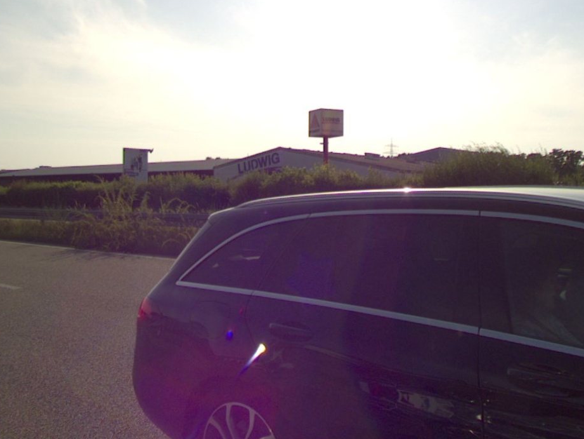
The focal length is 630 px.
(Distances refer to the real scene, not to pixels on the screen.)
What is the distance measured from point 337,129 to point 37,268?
39.4 metres

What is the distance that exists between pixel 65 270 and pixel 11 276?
3.08 feet

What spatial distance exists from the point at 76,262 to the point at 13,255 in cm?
212

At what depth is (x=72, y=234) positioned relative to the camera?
17034mm

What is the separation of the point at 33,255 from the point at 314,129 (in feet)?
121

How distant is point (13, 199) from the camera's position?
2501 inches

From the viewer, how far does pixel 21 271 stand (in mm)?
11359

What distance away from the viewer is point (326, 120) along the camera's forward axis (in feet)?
160

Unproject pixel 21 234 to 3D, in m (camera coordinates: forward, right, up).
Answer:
(17.98, -7.77, -0.42)

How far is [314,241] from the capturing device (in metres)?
3.85

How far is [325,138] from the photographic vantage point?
162 feet

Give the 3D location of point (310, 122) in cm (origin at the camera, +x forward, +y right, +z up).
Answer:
(4988, 147, 750)

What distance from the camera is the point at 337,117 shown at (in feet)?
162

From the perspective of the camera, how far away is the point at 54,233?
56.6 feet

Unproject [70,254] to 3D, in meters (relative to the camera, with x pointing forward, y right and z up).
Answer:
(13.87, -4.90, -0.74)

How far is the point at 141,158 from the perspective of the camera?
228 feet
